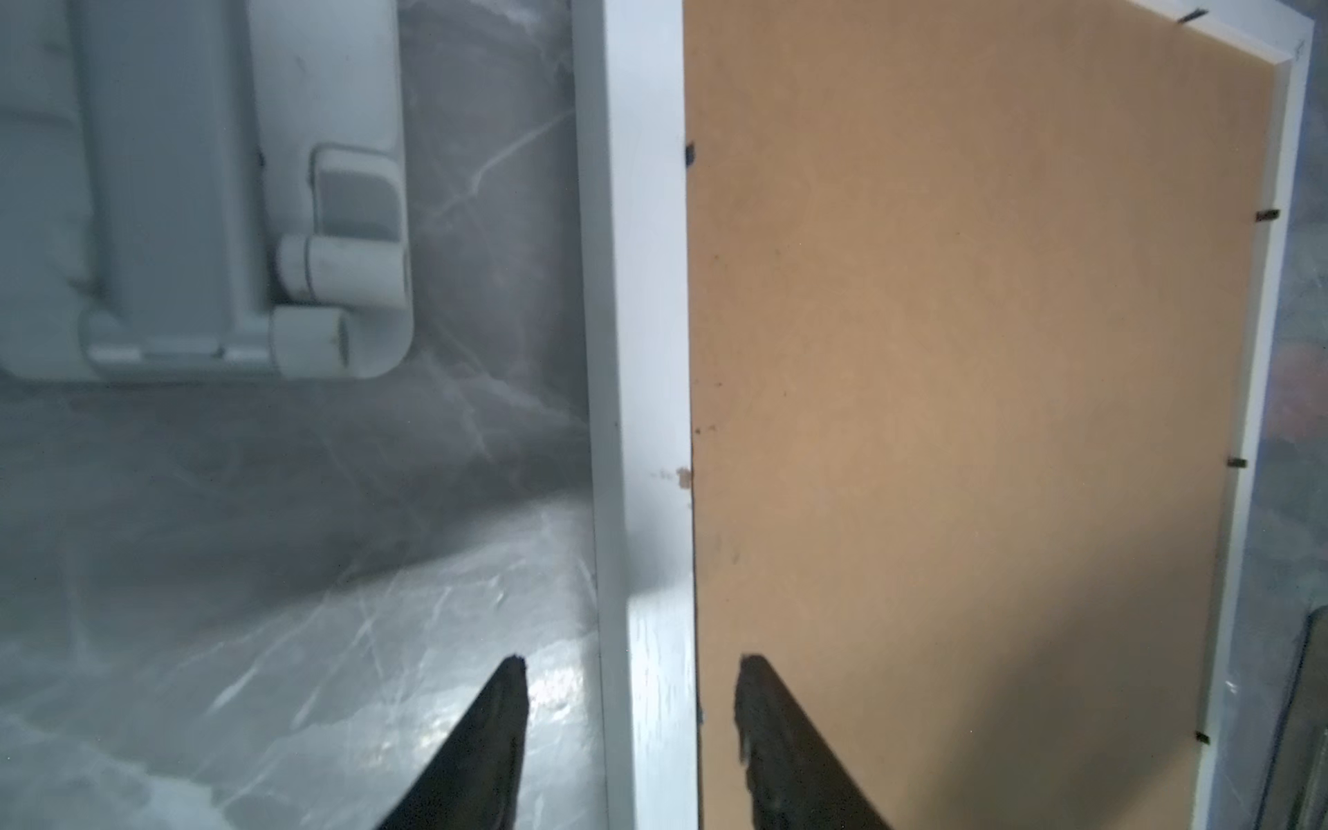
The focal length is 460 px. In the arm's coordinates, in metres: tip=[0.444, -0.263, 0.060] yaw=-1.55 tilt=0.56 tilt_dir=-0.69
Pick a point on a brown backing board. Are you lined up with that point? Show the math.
Brown backing board: pixel (975, 177)
Going straight down, the gripper lands at: (579, 602)
Offset right in the picture ≈ 0.133 m
Offset up in the picture ≈ 0.123 m
Picture right, in the arm's axes = (cos(yaw), sin(yaw)) = (cos(-1.55), sin(-1.55)) = (0.021, -1.000)
Picture up, in the arm's axes = (-sin(yaw), cos(yaw)) = (1.000, 0.021)
Move = offset right × picture right + offset up × picture up = 0.133 × (0.021, -1.000) + 0.123 × (1.000, 0.021) = (0.126, -0.130) m
New position = tip + move = (0.444, -0.263) + (0.126, -0.130) = (0.570, -0.393) m
Distance to move = √(0.126² + (-0.130)²) = 0.181 m
Lined up (within 0.02 m)? 0.181 ≥ 0.02, so no
